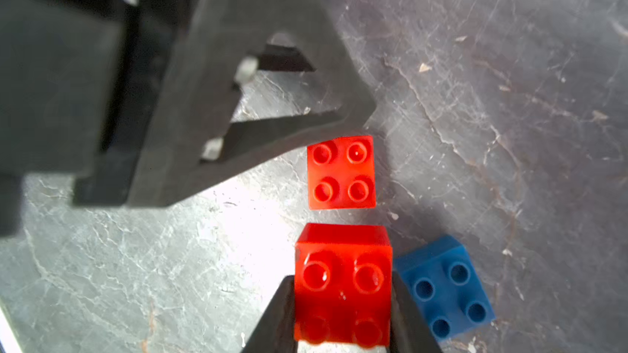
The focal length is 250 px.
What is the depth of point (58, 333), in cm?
14.6
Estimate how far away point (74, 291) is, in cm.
14.7
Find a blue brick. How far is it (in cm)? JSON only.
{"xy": [437, 271], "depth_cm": 11.1}
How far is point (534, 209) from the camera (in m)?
0.13
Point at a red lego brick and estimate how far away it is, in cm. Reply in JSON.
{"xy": [343, 256], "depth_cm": 8.3}
